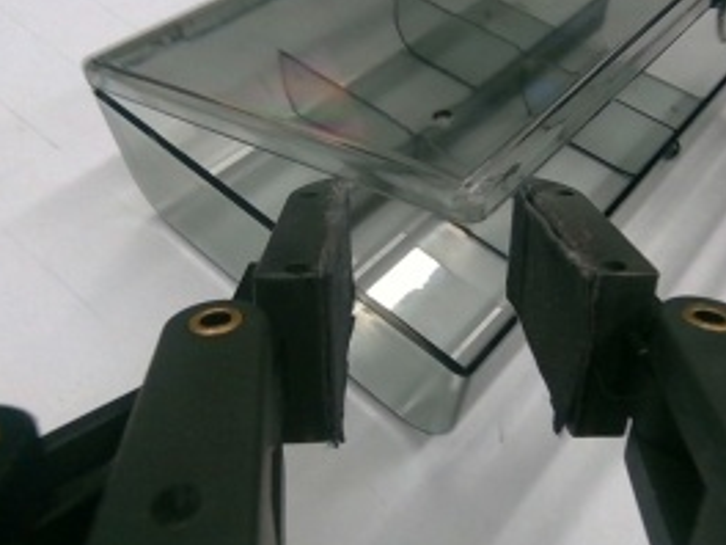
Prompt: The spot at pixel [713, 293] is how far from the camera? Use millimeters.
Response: 175 mm from the camera.

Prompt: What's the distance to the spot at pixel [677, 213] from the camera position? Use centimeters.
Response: It's roughly 19.3 cm from the lens.

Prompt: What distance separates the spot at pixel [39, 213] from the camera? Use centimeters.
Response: The depth is 19.1 cm.

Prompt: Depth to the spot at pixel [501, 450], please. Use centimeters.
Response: Somewhere near 14.8 cm.

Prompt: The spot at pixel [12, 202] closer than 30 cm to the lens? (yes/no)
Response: yes

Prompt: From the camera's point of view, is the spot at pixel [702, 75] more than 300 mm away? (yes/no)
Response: no

